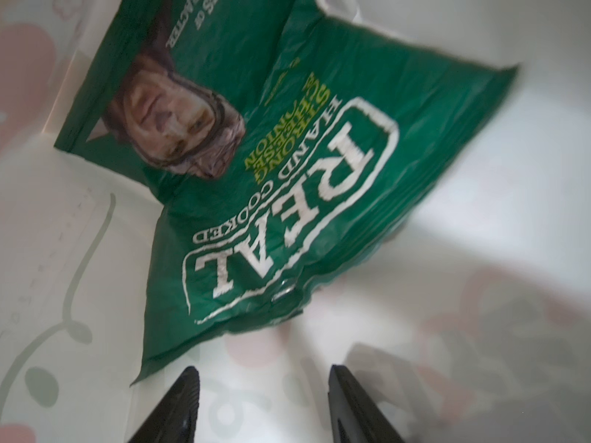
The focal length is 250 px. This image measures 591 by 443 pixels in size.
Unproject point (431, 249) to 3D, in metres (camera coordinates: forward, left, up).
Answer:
(0.131, -0.065, -0.014)

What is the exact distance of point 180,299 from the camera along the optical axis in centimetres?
14.8

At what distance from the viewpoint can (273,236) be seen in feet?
0.47

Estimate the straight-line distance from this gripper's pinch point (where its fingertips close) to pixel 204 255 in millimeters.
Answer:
91

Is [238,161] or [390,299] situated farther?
[238,161]

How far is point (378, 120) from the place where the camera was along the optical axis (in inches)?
4.20

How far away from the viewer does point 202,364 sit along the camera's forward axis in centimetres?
19.5

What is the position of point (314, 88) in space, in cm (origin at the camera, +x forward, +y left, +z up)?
(14.1, -0.9, 6.7)

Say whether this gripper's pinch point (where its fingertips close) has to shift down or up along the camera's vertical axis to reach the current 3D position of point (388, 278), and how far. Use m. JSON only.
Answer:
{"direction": "up", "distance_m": 0.027}

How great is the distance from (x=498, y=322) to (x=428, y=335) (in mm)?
28

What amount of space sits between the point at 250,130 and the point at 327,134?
0.238 feet

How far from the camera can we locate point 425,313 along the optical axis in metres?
0.13

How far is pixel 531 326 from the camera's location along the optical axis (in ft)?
0.38

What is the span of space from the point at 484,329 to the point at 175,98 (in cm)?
21.1

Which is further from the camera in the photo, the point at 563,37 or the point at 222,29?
the point at 222,29

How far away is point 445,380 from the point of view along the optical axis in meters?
0.12

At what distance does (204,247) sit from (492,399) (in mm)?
166

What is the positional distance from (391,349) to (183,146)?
183mm

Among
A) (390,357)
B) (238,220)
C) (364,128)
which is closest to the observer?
(364,128)

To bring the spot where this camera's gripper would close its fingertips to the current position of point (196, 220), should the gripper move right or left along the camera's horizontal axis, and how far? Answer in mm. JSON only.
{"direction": "left", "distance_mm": 62}

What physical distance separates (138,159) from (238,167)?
0.08m

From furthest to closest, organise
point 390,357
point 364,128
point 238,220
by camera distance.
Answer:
point 238,220 → point 390,357 → point 364,128

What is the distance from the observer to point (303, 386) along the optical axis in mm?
155

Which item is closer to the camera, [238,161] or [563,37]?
[563,37]

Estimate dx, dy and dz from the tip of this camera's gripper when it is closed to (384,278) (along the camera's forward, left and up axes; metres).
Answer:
(0.051, -0.060, 0.027)

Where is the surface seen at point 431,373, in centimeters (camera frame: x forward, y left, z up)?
(12.7, -6.6, -7.0)

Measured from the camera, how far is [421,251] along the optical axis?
0.13 metres
